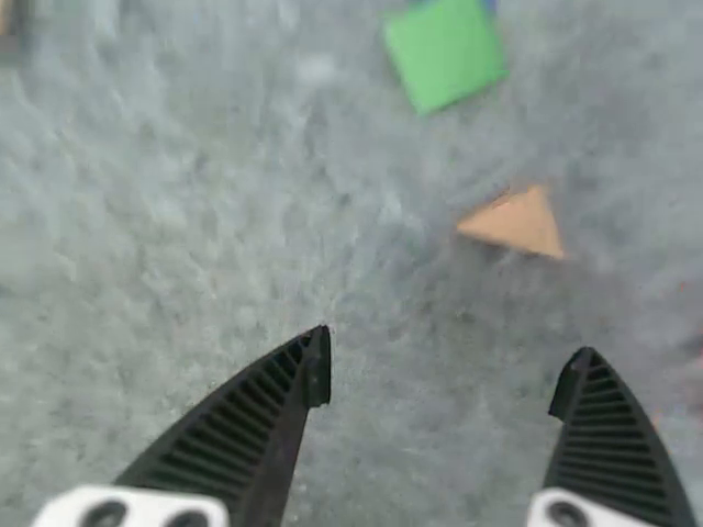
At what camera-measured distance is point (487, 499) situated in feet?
0.657

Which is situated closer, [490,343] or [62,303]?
[62,303]

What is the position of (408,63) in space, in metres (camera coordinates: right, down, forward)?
(0.016, -0.073, 0.180)

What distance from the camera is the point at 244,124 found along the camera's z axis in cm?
18.1

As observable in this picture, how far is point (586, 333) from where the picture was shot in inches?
8.05

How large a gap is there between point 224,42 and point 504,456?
0.192 metres

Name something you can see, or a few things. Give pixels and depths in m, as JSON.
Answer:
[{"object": "tan triangle", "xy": [516, 220], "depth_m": 0.186}, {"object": "green square", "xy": [445, 49], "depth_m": 0.178}]

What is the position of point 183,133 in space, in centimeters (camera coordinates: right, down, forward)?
(-6.5, -4.7, 17.9)

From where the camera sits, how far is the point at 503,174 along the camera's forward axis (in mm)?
197

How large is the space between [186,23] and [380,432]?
16.7 centimetres

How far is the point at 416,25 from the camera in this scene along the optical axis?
0.177 m

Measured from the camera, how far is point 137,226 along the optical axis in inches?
6.96

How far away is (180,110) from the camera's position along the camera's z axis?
179mm

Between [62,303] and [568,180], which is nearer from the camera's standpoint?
[62,303]

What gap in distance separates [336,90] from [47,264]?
0.392ft

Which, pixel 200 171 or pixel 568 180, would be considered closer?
pixel 200 171

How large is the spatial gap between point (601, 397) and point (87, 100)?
0.182 meters

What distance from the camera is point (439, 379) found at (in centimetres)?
19.5
